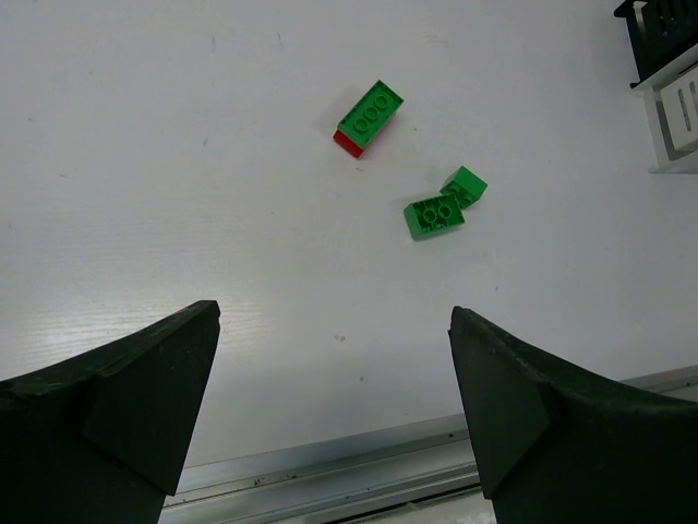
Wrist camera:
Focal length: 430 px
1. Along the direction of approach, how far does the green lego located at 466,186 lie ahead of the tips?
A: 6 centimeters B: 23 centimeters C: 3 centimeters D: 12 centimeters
B
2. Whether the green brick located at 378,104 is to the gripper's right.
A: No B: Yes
B
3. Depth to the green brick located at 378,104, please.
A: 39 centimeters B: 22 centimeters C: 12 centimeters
A
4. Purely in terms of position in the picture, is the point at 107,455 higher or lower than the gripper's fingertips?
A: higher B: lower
B
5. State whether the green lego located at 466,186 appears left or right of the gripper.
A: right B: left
A
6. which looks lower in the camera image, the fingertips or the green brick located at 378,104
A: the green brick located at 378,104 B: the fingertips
B
